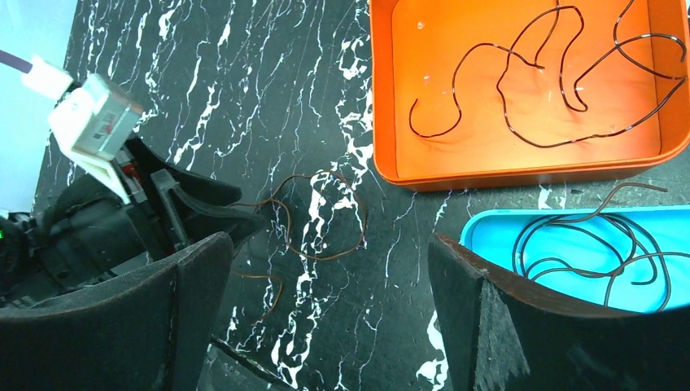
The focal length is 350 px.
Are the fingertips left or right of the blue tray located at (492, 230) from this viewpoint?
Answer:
Left.
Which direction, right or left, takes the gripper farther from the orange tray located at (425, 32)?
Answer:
Left.
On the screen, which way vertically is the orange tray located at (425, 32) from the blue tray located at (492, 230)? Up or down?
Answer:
Up.
